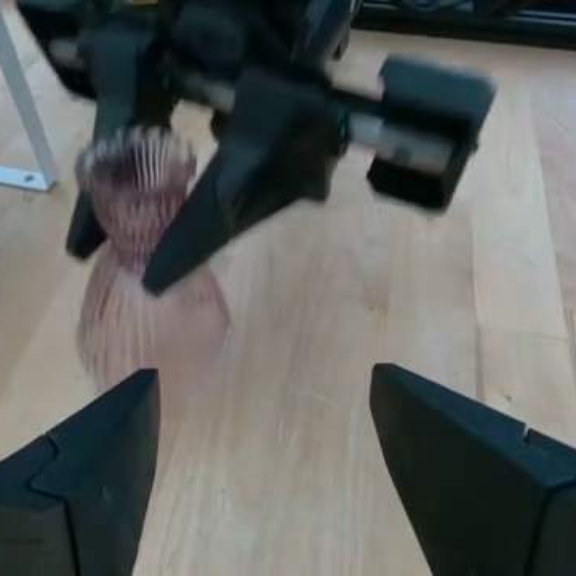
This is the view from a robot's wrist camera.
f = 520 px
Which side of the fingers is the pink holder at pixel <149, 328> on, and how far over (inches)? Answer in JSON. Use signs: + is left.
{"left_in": 1.3}

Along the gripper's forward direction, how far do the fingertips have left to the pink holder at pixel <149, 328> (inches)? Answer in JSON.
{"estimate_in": 2.6}

